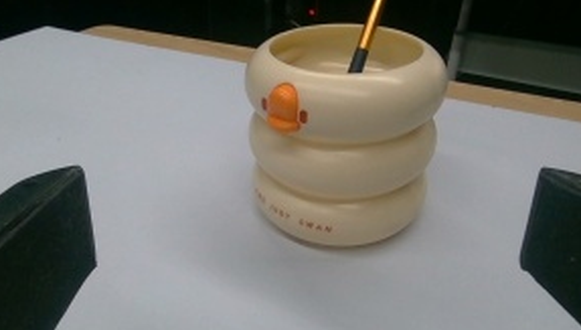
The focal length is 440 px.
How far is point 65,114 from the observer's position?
1.280 feet

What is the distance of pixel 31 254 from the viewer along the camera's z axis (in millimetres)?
67

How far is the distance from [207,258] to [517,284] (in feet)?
0.52

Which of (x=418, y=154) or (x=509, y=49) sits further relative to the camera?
(x=509, y=49)

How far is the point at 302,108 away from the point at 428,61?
6.6 cm

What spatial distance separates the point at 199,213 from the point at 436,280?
141mm

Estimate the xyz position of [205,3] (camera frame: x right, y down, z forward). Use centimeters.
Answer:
(-29.3, -55.6, 150.2)

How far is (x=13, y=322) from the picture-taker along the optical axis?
0.206 ft

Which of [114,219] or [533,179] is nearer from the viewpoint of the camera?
[114,219]

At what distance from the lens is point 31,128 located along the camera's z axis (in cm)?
36.8

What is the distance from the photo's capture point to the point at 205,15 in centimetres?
152.6

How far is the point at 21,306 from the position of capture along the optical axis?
6.4 centimetres

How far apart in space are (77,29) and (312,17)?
1057 millimetres

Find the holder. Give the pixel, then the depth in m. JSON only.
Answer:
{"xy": [347, 136], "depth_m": 0.199}

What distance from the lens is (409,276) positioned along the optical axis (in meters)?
0.23

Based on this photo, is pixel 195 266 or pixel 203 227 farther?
pixel 203 227

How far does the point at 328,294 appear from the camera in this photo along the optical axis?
0.712 feet

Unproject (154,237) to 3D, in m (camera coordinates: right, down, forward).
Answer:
(-0.079, 0.043, 0.253)
